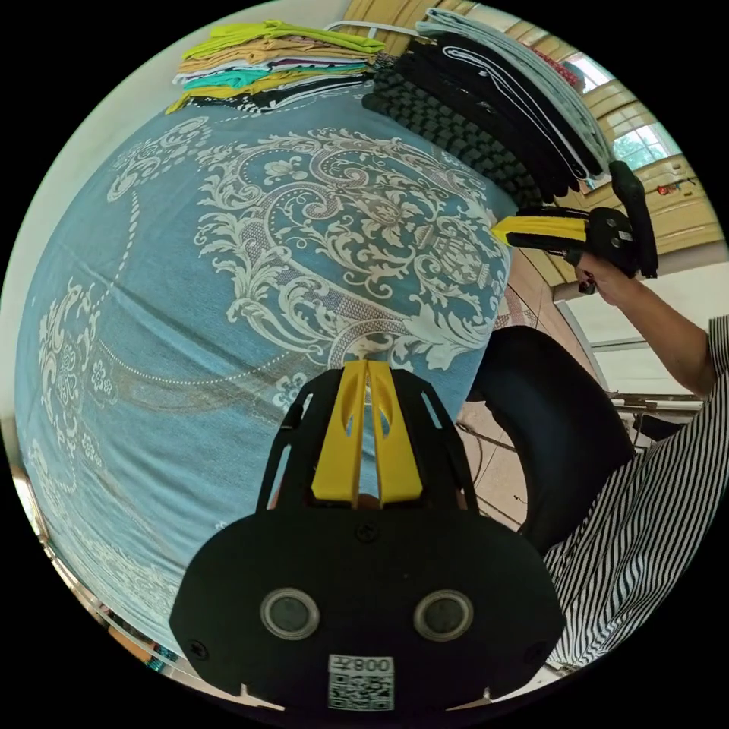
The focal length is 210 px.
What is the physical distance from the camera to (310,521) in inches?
1.92

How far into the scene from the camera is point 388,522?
0.05 m
